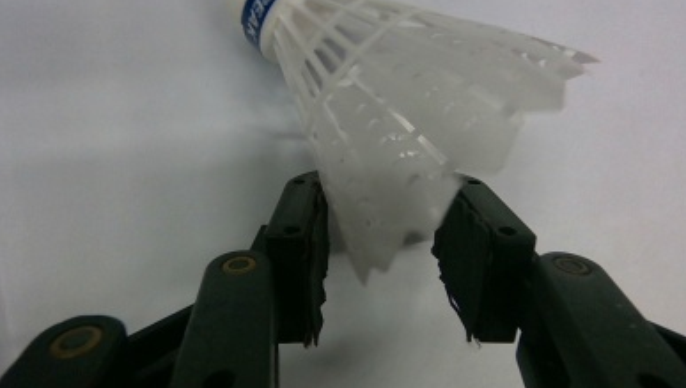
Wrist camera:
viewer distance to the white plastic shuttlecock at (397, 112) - 0.078 m
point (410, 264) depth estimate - 0.112 m
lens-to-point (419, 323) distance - 0.114 m
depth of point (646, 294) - 0.124 m
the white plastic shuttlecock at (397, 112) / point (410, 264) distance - 0.052 m
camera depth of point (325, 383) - 0.111 m
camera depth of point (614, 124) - 0.120 m
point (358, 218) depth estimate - 0.087 m
